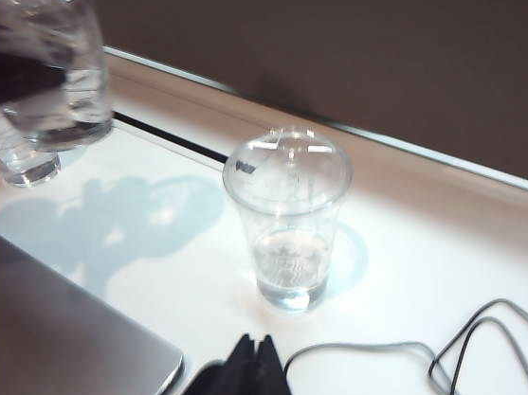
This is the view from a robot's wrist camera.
the silver-grey Dell laptop at pixel (69, 357) relative to gripper = 176 mm to the left / 213 mm down / 156 mm forward
jaw tip to the cup at pixel (286, 178) distance = 215 mm
